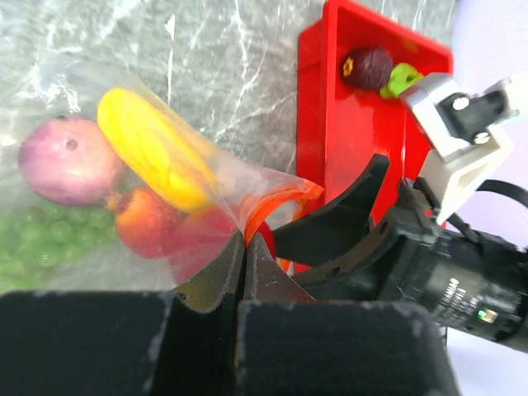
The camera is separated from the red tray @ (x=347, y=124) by 0.501 metres.
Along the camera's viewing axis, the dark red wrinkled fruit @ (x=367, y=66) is 0.445 metres out.
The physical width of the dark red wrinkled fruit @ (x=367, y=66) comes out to 0.072 metres.
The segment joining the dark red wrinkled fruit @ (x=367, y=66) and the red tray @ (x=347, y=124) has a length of 0.089 metres.
